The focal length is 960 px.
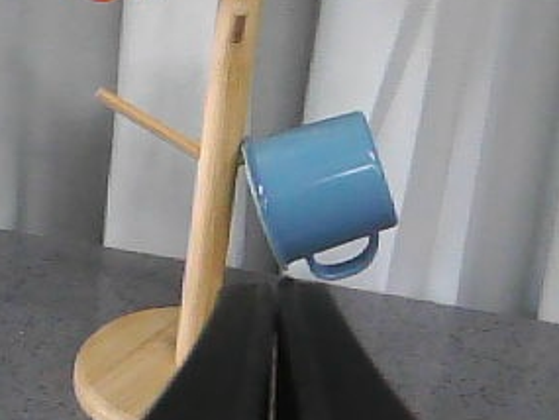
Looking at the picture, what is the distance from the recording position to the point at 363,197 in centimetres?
49.9

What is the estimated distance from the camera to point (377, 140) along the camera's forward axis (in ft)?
2.162

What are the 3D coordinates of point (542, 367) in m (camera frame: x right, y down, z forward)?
(0.169, 0.101, 0.639)

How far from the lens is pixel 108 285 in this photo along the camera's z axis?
660 mm

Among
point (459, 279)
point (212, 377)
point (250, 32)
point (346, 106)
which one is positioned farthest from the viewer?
point (459, 279)

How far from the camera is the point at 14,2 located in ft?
2.148

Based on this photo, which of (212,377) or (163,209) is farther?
(163,209)

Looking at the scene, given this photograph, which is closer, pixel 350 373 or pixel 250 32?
pixel 350 373

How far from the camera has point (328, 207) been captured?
495 millimetres

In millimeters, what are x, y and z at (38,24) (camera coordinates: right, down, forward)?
(-169, -130, 668)

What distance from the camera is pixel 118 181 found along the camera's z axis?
2.323ft

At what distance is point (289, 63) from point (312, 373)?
602 mm

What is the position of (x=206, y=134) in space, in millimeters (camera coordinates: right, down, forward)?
(-39, -40, 511)

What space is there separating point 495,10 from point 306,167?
21.1 cm

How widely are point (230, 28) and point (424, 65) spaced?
7.55 inches

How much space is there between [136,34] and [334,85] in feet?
0.462

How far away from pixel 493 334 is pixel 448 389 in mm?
84

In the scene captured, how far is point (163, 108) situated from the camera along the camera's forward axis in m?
0.665

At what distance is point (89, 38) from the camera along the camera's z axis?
2.216 ft

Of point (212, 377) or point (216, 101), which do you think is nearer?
point (212, 377)

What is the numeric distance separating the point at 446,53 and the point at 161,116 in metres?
0.199

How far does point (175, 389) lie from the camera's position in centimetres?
8.9

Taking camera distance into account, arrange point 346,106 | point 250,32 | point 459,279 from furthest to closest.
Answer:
point 459,279
point 346,106
point 250,32
